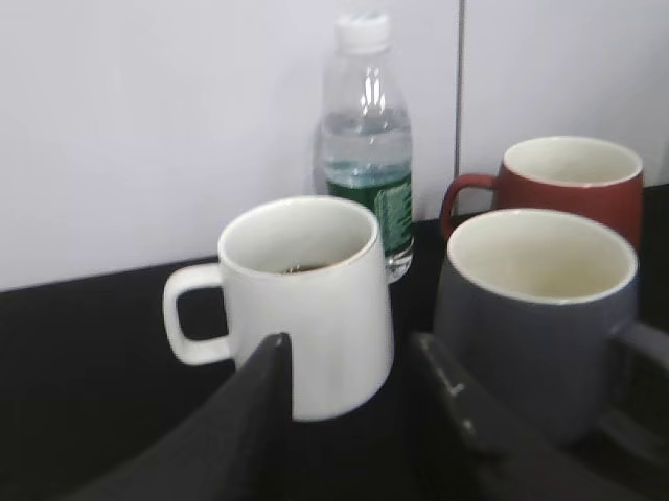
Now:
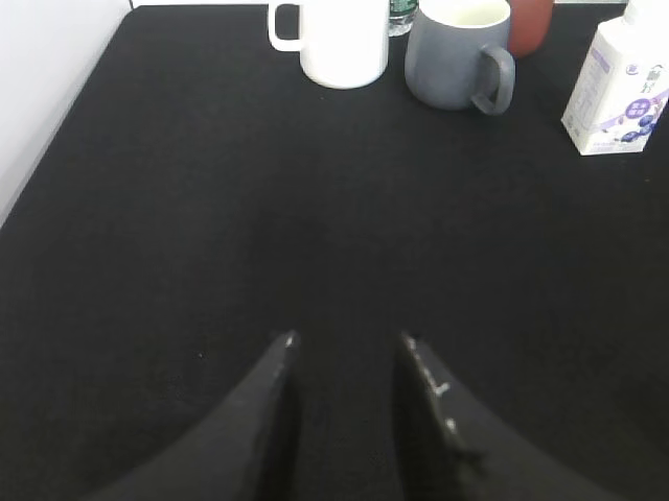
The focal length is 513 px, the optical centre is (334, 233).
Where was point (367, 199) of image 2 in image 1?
out of view
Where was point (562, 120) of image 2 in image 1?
out of view
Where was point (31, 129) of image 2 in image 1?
out of view
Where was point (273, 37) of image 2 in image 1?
[176, 339]
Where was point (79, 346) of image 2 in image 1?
out of view
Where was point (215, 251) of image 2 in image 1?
out of view
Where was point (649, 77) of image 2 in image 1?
out of view
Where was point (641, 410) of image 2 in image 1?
out of view
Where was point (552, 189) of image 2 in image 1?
out of view
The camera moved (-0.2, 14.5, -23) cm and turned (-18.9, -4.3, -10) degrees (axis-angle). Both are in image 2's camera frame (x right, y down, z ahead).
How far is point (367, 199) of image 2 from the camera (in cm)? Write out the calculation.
Match in image 1: out of view, so can't triangulate
Depth by eye ≈ 39.9 cm
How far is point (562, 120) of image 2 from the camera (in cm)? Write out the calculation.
Match in image 1: out of view, so can't triangulate
Depth by eye ≈ 46.0 cm
